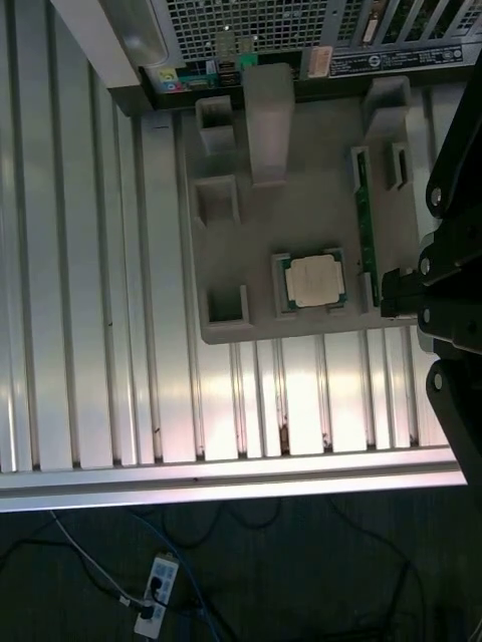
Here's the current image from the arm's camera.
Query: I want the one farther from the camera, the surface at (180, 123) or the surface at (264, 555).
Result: The surface at (264, 555)
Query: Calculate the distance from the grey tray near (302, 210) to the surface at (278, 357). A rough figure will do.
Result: Approx. 14cm
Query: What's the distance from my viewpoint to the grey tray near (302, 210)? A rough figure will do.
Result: Approx. 37cm
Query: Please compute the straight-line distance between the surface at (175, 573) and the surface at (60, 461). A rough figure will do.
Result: Approx. 97cm
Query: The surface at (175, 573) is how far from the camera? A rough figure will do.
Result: Approx. 114cm
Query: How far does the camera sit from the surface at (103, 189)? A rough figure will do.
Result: Approx. 38cm
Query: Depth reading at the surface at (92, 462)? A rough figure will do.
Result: Approx. 37cm
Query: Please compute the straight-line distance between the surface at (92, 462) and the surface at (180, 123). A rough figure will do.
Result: Approx. 33cm
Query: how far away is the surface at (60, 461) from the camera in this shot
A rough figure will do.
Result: Approx. 37cm
